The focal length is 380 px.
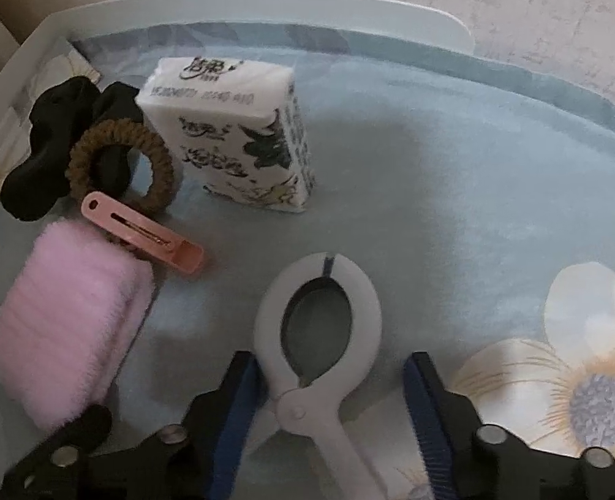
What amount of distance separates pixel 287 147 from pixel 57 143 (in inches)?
4.36

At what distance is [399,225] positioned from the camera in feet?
0.47

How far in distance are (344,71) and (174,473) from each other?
0.17m

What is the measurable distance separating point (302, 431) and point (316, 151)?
108 mm

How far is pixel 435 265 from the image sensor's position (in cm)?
13.6

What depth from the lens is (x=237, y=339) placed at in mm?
135

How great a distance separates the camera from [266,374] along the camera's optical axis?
0.11m

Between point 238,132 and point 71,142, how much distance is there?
0.10 meters

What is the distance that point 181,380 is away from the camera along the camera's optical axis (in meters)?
0.13

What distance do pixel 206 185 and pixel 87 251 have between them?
0.05 m

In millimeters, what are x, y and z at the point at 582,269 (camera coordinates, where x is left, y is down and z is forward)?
(-116, 7, 129)

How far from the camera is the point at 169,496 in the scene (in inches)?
2.26

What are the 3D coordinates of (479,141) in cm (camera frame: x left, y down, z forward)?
(-7.6, -4.9, 15.1)

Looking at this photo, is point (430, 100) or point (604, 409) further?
point (430, 100)

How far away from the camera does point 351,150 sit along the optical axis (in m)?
0.15

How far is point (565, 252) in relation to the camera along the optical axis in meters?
0.13

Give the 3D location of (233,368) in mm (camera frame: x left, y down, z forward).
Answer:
(22, 35, 107)

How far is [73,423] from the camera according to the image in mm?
111

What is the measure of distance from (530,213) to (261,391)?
0.13m
